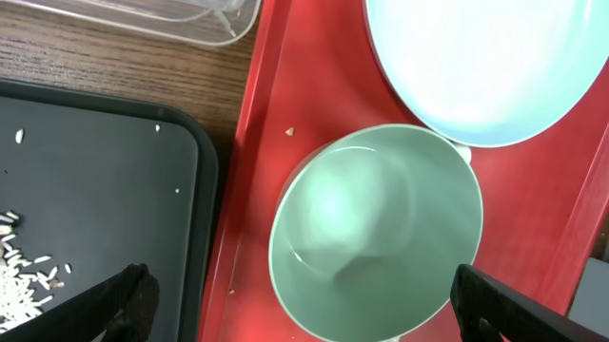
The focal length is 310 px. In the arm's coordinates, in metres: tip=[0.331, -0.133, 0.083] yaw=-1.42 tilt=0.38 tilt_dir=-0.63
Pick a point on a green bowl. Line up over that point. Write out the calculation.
Green bowl: pixel (377, 226)
Where the gripper would land: (260, 200)
Offset right in the picture: about 0.077 m
Offset up in the picture: about -0.023 m
Picture right, in the arm's axes = (cos(yaw), sin(yaw)) = (cos(-1.42), sin(-1.42)) = (0.150, -0.989)
Picture up, in the arm's axes = (-sin(yaw), cos(yaw)) = (0.989, 0.150)
Move = offset right * picture right + offset up * picture up = 0.077 * (0.150, -0.989) + (-0.023) * (0.989, 0.150) = (-0.011, -0.080) m
Goal = tip + move = (0.331, -0.133) + (-0.011, -0.080) = (0.320, -0.213) m
Distance to move = sqrt((-0.011)^2 + (-0.080)^2) = 0.081 m
Lined up before the move (within 0.02 m)? 0.081 >= 0.02, so no
